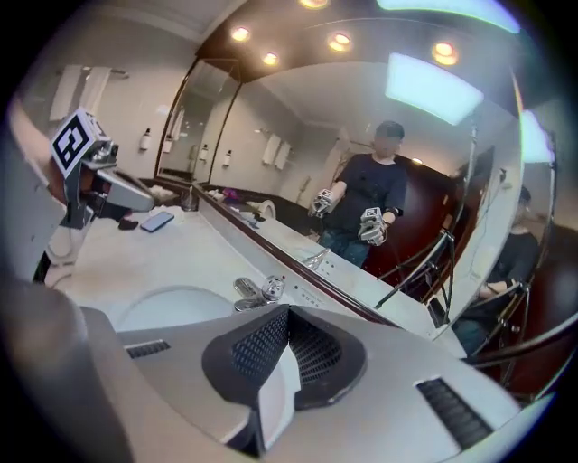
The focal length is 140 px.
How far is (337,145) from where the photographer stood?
1625mm

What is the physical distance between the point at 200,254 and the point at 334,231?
859 millimetres

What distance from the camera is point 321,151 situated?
66.29 inches

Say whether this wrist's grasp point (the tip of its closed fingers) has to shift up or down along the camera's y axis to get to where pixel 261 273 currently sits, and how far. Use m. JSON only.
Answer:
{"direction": "down", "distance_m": 0.097}

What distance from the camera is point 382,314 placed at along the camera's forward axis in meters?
0.277

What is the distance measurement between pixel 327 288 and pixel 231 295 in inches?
10.60

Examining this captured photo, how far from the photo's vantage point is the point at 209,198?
0.670m

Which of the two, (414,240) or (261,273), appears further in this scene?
(414,240)

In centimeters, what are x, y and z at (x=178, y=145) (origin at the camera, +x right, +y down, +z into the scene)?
(-119.6, -93.1, 106.5)

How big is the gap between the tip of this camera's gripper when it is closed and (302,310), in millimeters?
20

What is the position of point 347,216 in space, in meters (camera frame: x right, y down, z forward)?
(0.401, -0.111, 0.919)

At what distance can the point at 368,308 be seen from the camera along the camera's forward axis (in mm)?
291

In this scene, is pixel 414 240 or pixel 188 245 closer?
pixel 188 245

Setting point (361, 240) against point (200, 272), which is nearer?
point (200, 272)

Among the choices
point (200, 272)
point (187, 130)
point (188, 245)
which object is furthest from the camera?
point (187, 130)

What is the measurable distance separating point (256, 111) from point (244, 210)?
43.10 inches

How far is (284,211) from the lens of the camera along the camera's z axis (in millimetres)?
2056

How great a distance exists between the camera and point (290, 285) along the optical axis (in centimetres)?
41.3

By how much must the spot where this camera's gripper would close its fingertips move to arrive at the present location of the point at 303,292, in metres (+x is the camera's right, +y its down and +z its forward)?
(0.047, 0.127, 0.281)

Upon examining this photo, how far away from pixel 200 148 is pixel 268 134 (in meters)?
0.799

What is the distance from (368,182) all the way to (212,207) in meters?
0.961

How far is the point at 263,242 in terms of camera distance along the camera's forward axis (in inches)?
18.03

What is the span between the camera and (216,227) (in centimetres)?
64.3

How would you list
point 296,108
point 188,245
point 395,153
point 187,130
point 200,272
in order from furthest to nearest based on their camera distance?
point 296,108 → point 187,130 → point 395,153 → point 188,245 → point 200,272

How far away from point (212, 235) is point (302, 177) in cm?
157.5

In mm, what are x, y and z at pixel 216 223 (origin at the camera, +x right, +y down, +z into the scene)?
(-375, -43, 641)

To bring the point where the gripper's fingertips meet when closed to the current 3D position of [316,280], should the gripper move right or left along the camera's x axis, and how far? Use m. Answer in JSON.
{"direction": "right", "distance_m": 0.079}
